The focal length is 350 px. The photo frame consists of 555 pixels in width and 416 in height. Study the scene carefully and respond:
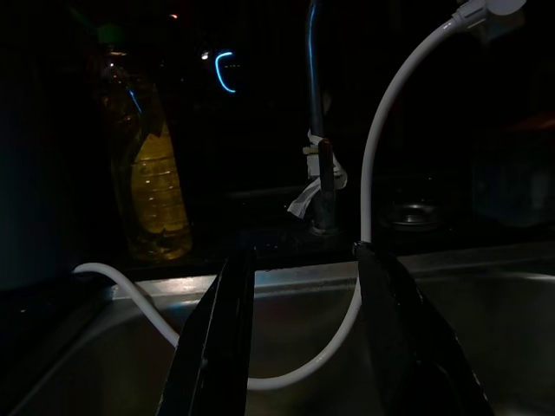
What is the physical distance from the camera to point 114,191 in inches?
17.78

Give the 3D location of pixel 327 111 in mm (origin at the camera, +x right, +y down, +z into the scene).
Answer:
(57, -111, 422)

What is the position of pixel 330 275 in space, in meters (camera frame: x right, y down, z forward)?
(0.055, 0.077, 0.380)

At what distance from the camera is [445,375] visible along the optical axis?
6.2 centimetres

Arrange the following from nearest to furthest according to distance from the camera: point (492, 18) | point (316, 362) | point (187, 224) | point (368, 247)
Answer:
point (368, 247), point (492, 18), point (316, 362), point (187, 224)

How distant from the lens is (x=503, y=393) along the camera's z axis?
0.372 m

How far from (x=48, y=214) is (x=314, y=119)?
30.7 centimetres

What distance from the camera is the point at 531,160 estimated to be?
362 millimetres

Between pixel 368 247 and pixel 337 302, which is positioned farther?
pixel 337 302

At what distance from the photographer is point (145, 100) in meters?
0.378

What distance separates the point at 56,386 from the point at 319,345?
247mm

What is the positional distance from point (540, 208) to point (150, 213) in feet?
1.420

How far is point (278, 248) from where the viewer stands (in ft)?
1.353

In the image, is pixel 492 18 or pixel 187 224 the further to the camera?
pixel 187 224

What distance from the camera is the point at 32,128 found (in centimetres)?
36.0

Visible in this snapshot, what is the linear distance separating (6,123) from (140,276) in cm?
20.3

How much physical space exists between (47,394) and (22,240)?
163mm

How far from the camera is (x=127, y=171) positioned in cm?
40.3

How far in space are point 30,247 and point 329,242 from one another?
0.323m

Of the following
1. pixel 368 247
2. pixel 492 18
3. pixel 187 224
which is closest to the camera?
pixel 368 247

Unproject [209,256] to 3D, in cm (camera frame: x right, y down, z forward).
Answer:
(-8.3, 6.3, 41.3)

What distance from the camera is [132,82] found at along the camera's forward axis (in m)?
0.371
